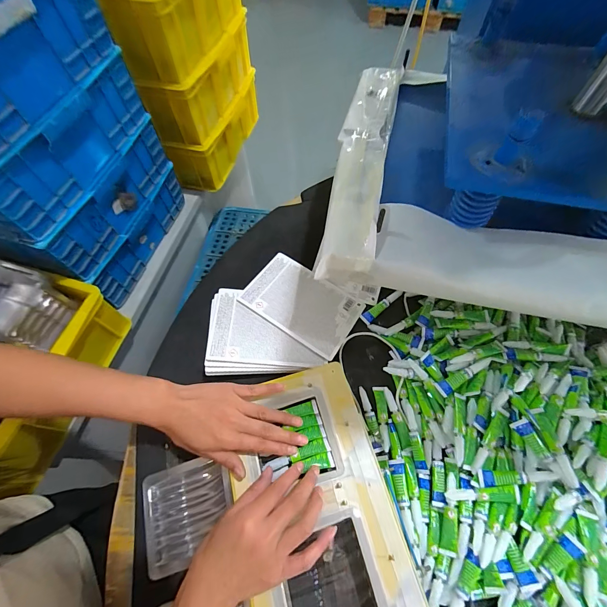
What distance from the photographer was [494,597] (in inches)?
13.01

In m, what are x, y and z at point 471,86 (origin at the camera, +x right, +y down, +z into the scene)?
(0.203, -0.263, 0.382)

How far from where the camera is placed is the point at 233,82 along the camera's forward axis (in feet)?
2.654

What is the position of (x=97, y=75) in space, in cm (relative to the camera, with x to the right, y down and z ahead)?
(-34.1, -37.7, 52.2)

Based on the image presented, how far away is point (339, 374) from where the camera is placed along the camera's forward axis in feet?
1.369

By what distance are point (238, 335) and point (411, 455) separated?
0.911 ft

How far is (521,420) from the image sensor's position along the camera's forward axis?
1.217 feet

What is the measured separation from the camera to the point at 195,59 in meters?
0.677

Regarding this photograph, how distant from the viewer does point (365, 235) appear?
35.0 cm

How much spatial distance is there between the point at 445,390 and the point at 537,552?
183mm

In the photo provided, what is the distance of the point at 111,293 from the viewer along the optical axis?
2.220ft

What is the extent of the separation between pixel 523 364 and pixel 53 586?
591 mm

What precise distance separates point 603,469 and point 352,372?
0.290 m

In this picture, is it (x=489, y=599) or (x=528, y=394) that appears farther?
(x=528, y=394)

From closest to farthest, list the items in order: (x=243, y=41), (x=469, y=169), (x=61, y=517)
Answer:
(x=469, y=169) < (x=61, y=517) < (x=243, y=41)

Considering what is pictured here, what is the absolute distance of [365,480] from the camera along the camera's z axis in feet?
1.187

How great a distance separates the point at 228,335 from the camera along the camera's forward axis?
0.448m

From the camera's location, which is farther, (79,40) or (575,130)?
(79,40)

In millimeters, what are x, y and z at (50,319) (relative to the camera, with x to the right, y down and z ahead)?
(-439, 29, 548)

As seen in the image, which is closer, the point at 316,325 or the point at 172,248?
the point at 316,325

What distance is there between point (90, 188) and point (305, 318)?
1.504ft

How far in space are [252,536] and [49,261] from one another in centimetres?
55.3

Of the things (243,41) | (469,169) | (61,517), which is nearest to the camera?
(469,169)
